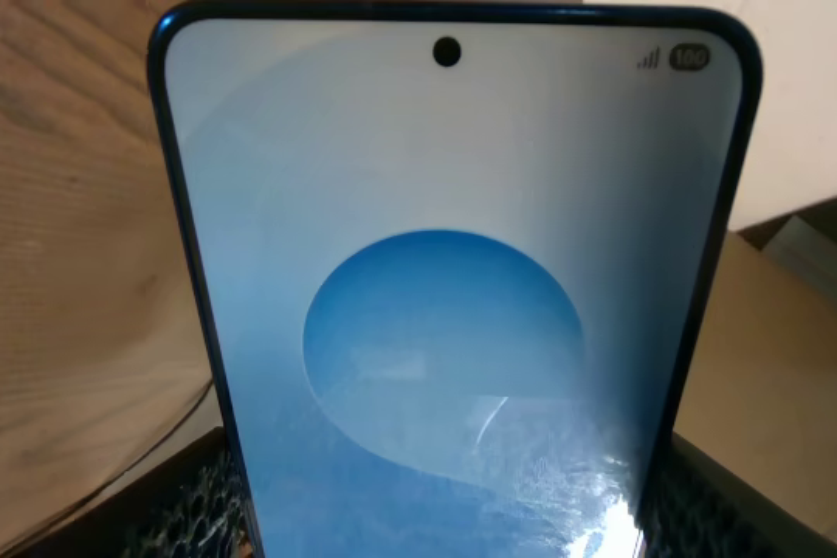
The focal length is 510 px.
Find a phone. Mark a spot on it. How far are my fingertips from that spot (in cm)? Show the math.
Where the fingertips would meet: at (445, 457), depth ≈ 9.5 cm
Phone: at (454, 165), depth ≈ 6.7 cm
Forward = object depth − fingertip depth = 6.7 − 9.5 = -2.8 cm
Right of the fingertips ≈ 0.2 cm
Down from the fingertips ≈ -4.9 cm
Total distance = √(forward² + right² + down²) = √((-2.8)² + 0.2² + (-4.9)²) = 5.6 cm
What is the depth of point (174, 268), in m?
0.318
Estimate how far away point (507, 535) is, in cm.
9.4
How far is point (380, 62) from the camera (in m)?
0.063
